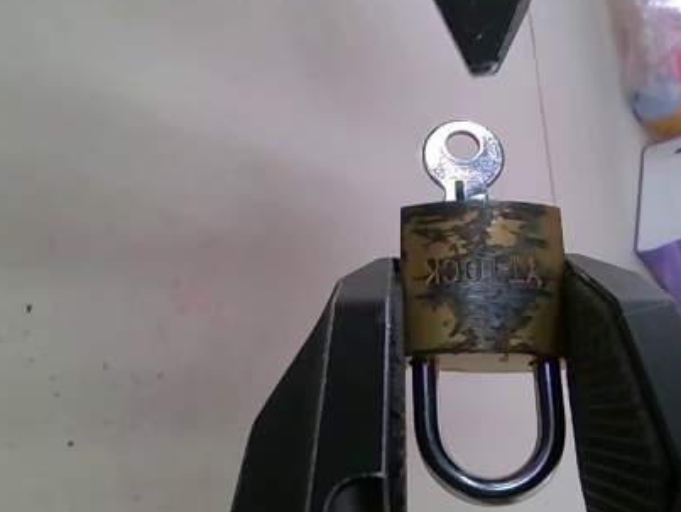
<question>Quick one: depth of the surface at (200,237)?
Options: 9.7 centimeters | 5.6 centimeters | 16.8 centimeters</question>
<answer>16.8 centimeters</answer>
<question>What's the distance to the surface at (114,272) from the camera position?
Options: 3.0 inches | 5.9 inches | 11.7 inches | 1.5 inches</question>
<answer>5.9 inches</answer>
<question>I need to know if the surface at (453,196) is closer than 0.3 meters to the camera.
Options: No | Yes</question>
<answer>Yes</answer>
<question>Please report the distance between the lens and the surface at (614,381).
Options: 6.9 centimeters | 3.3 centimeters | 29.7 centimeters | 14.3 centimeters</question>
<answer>6.9 centimeters</answer>
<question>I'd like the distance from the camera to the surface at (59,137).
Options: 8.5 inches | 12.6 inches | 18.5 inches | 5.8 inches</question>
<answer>5.8 inches</answer>
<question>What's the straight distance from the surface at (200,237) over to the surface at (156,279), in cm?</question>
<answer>1.7 centimeters.</answer>
